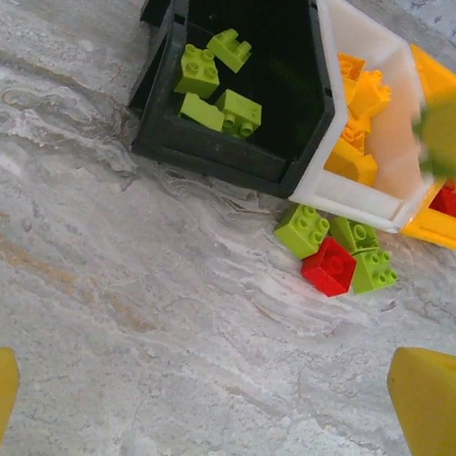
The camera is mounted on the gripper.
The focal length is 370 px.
1. Do you agree or disagree: the gripper isn't to the right of the red lego located at (329,266) in the wrist camera image.
agree
2. Which way, left or right, should you tell someone standing in front of the camera and facing it to turn so the red lego located at (329,266) is straight ahead?
left
